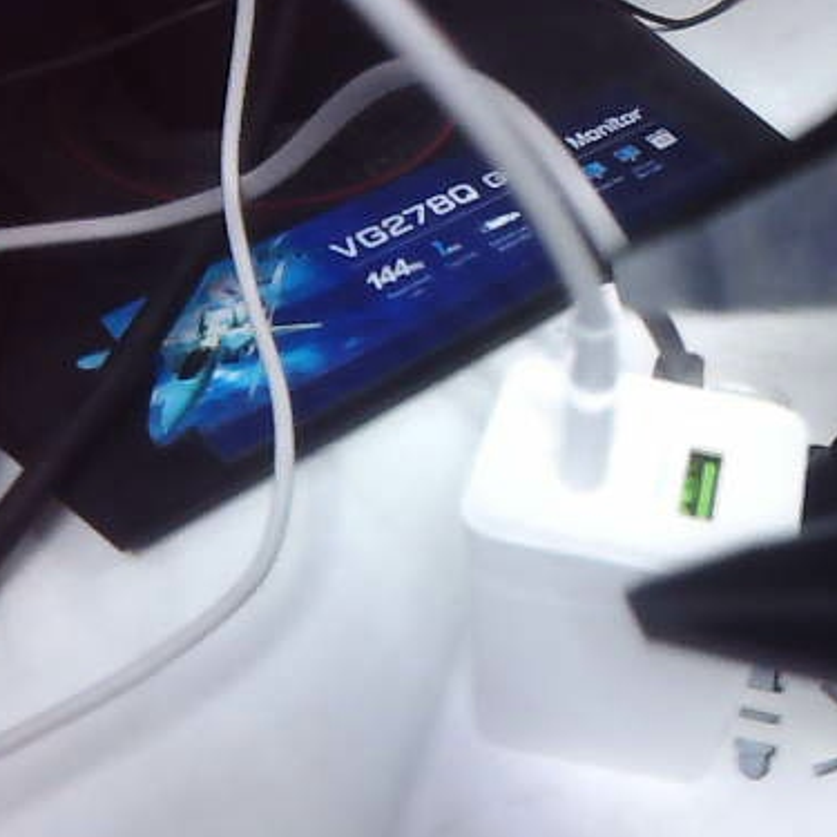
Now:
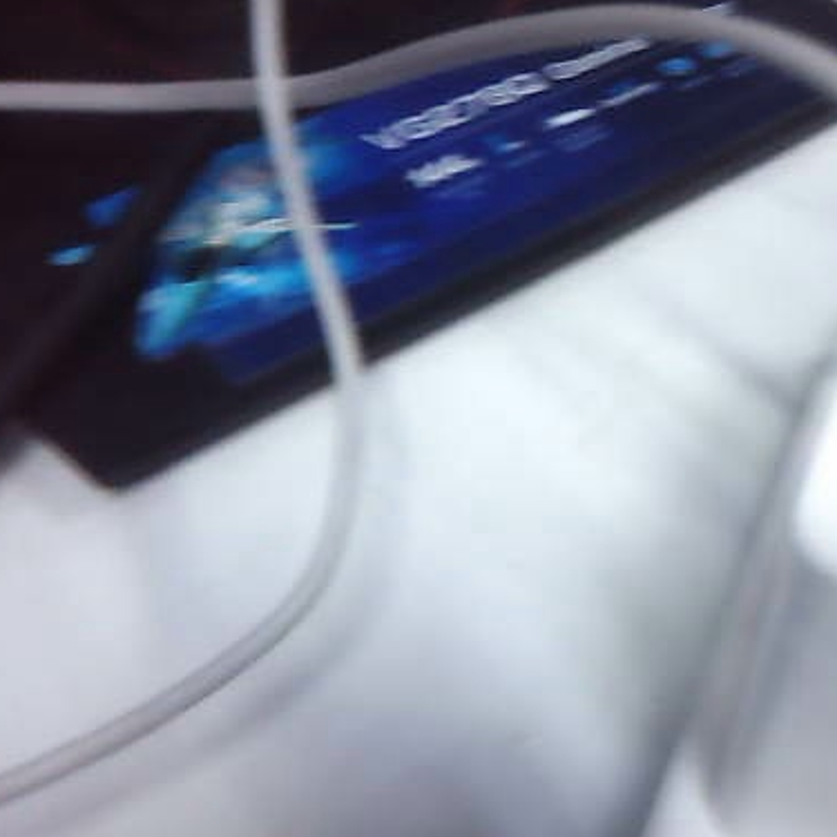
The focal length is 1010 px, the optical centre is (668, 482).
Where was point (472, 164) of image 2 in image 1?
[419, 266]
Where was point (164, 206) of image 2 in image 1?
[168, 313]
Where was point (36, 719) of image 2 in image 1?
[76, 736]
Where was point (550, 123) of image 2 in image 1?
[484, 227]
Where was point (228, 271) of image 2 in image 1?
[219, 367]
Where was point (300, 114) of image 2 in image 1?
[275, 230]
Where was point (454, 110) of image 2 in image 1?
[407, 219]
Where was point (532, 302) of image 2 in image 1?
[471, 380]
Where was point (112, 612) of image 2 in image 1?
[133, 650]
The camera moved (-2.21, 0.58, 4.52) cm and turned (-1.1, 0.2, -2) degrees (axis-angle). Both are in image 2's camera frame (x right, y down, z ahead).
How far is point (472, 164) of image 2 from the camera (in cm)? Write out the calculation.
Same point in image 1: (419, 266)
Lens distortion: small
With the camera's turn undone = (419, 266) rotated by (1.1, -0.2, 2) degrees = (422, 237)
Parallax in y = 237 - 164 = 73 px
Pixels from centre = 237 - 482 = -245 px
Depth = (focal length · move down - pixels from centre · move ahead) / parallax = (1010 · 0.58 - (-245) · 4.52) / 73 = (585.8 - (-1107.4)) / 73 = 1693.2 / 73 = 23.2 cm
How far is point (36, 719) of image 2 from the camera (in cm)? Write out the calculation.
Same point in image 1: (76, 736)
Lens distortion: small
With the camera's turn undone = (76, 736) rotated by (1.1, -0.2, 2) degrees = (66, 695)
Parallax in x = 66 - 36 = 30 px
Pixels from centre = 66 - 668 = -602 px
Depth = (focal length · move right - pixels from centre · move ahead) / parallax = (1010 · (-2.21) - (-602) · 4.52) / 30 = (-2232.1 - (-2721.04)) / 30 = 488.94 / 30 = 16.3 cm
